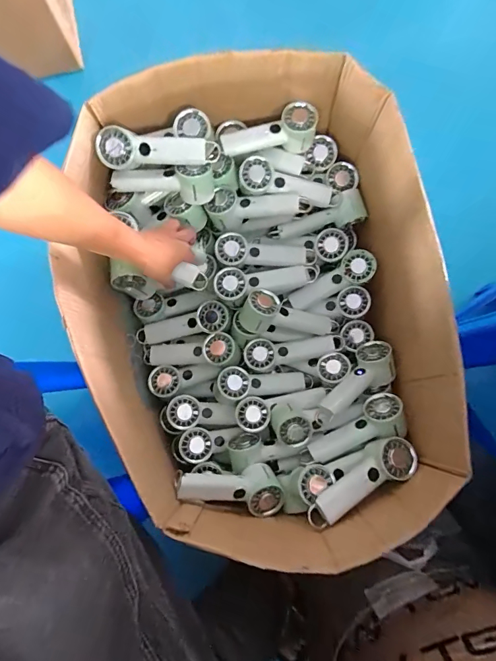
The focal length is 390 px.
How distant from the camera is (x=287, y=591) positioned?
768 millimetres

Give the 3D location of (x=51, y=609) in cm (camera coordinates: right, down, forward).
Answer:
(-15.0, 21.4, 29.8)

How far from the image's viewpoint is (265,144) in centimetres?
72.6

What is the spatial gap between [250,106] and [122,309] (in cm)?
43.9

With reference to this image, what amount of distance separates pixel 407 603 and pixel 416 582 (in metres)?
0.039

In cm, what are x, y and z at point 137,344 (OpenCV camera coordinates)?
(-22.8, 2.9, 80.3)

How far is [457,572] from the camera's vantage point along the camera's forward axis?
58.8 cm

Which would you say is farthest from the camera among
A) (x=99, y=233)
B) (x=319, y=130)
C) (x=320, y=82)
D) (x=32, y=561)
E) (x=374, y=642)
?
(x=319, y=130)

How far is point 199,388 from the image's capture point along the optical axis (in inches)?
31.27

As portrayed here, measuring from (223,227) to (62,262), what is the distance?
0.296 meters

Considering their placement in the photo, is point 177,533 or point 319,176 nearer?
point 177,533

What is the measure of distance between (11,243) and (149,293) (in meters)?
0.321

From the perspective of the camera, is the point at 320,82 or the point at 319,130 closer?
the point at 320,82

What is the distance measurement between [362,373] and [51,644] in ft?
1.857

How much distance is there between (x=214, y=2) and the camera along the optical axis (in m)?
1.998

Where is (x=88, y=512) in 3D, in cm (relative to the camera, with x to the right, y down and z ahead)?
(-14.1, 16.1, 34.4)

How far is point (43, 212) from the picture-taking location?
418mm

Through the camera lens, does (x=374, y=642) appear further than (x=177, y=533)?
Yes

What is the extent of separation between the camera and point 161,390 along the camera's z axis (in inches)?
29.62

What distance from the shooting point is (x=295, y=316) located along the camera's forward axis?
0.757 m

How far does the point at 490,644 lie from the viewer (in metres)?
0.469

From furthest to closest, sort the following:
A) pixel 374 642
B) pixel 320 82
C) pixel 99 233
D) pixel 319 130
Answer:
pixel 319 130 → pixel 320 82 → pixel 374 642 → pixel 99 233

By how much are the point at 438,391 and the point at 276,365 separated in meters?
0.317
